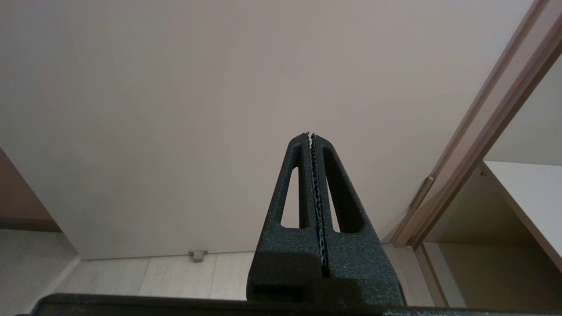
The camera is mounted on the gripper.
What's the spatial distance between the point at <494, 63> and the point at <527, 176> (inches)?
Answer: 10in
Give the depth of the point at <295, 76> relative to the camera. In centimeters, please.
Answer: 49cm
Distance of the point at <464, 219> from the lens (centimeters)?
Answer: 76cm
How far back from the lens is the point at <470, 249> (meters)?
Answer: 0.84m
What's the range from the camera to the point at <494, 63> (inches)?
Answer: 19in
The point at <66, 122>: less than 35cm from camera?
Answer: No
